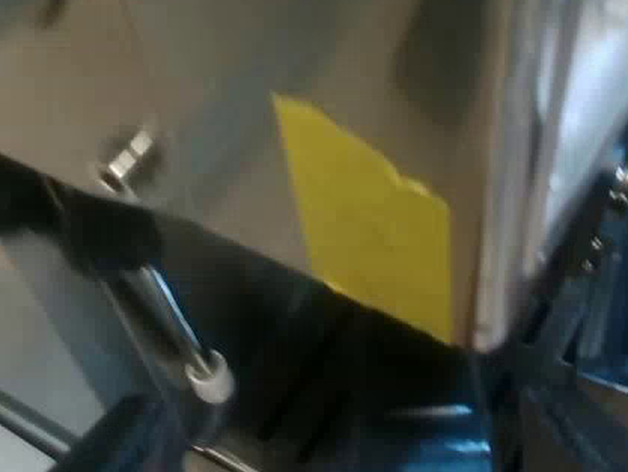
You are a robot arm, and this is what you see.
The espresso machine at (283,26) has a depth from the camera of 107 millimetres.
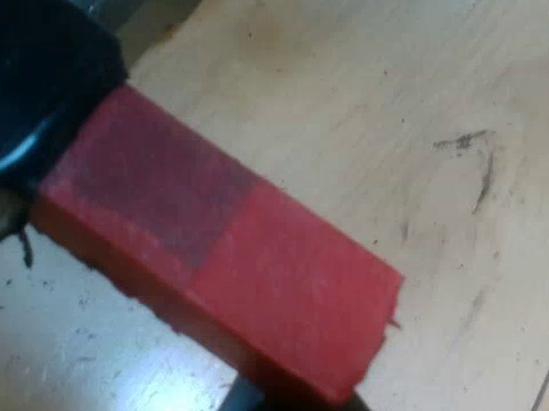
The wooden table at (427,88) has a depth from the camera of 364 millimetres.
